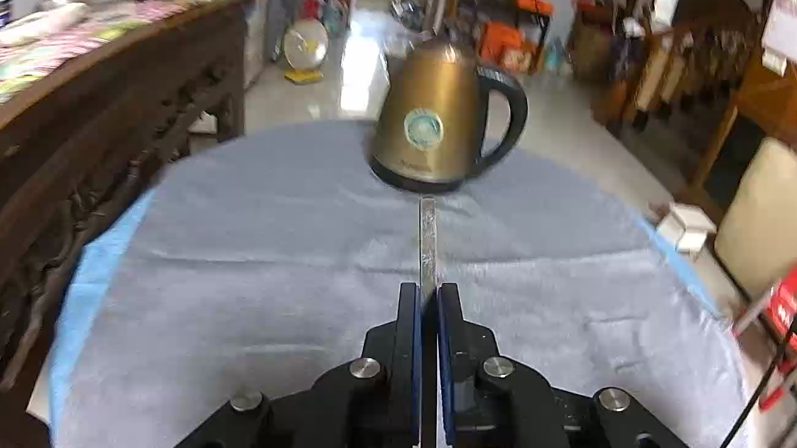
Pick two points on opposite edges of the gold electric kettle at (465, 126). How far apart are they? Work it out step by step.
Physical span ≈ 20.3 cm
Endpoints: (384, 101), (515, 143)
Span in the image = √((515 − 384)² + (143 − 101)²) = 138 px
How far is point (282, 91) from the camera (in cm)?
228.5
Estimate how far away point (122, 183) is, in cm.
38.7
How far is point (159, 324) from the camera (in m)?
0.278
